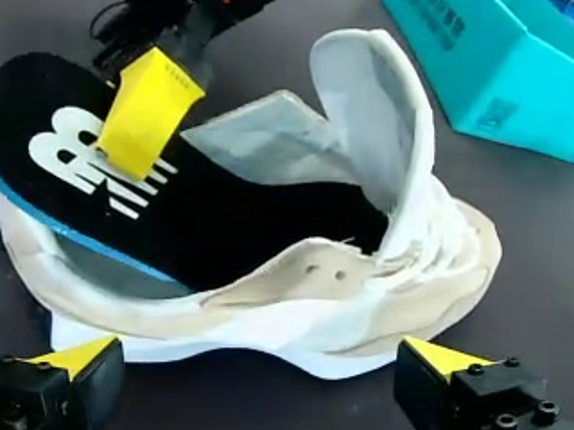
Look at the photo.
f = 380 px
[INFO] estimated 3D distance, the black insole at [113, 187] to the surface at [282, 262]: 2.4 in
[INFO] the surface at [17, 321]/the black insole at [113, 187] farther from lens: the surface at [17, 321]
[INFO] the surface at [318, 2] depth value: 18.3 in
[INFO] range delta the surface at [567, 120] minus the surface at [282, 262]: 9.5 in
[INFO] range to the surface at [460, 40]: 13.9 in
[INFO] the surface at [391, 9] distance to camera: 19.5 in
